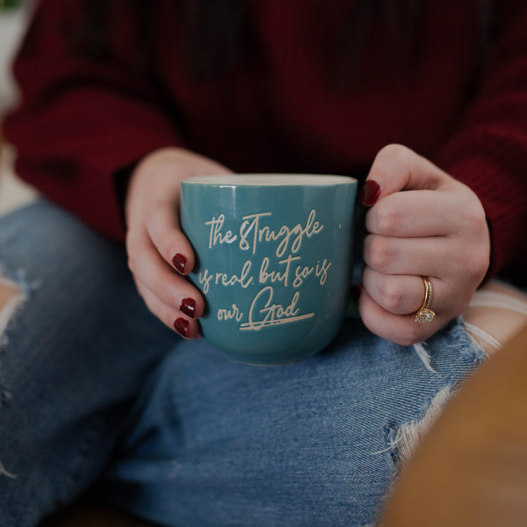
Range to the gold ring at column 426, row 304? Measure in cm. Just the number.
35.1
Tell me if the teal ceramic mug would slide into a 20 centimetres opening without touching the sides.
Yes.
Give an estimate of the overall length of the gold ring at column 426, row 304. Measure in cm. Just the number.
2.3
